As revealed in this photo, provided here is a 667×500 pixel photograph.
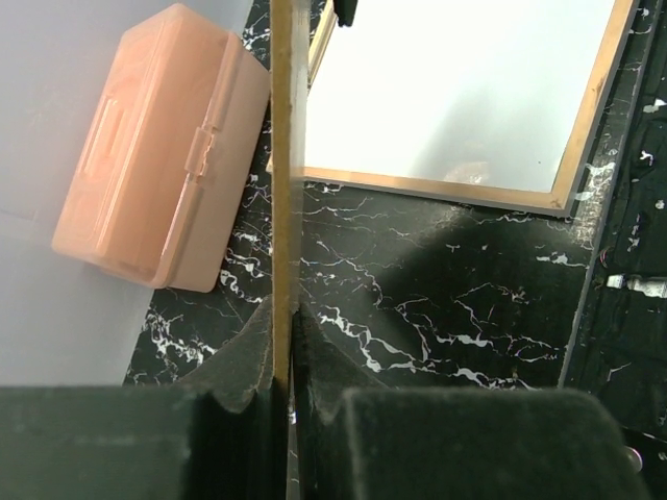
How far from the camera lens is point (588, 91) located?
0.460 meters

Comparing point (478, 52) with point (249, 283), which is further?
point (249, 283)

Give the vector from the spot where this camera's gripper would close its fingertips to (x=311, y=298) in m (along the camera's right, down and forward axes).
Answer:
(-0.015, 0.046, 0.458)

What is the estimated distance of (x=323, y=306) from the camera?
1.935 feet

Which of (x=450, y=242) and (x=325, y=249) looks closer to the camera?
(x=450, y=242)

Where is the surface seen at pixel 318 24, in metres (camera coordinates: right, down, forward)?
(-0.026, -0.370, 0.740)

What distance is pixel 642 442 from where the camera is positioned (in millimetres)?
367

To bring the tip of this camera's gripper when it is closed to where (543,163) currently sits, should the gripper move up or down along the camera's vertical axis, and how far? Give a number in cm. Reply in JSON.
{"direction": "up", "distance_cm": 10.6}

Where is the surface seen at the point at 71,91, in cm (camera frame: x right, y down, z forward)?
(-44.1, -26.8, 72.0)

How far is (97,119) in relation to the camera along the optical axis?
70.4 centimetres

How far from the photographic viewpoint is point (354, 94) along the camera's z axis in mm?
661

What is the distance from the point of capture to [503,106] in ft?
1.692

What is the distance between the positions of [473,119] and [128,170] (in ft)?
1.480

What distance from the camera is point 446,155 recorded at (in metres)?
0.543

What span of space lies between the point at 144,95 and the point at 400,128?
36.5 centimetres

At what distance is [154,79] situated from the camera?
2.047 feet

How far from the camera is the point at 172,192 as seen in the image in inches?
25.37

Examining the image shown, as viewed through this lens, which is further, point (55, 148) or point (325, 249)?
point (55, 148)

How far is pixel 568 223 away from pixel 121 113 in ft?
2.007

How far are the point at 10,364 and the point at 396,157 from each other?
0.704m

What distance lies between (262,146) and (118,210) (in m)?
0.271

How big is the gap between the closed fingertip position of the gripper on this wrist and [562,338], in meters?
0.354

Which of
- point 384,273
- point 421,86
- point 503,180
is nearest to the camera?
point 503,180

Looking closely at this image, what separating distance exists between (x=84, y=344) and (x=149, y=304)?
5.29 inches

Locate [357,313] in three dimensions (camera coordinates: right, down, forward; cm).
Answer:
(2.9, 7.7, 55.6)

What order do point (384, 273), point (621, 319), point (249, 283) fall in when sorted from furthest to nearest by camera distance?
1. point (249, 283)
2. point (384, 273)
3. point (621, 319)

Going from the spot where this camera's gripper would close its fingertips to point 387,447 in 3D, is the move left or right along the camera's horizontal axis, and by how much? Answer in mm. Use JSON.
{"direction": "right", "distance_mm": 19}
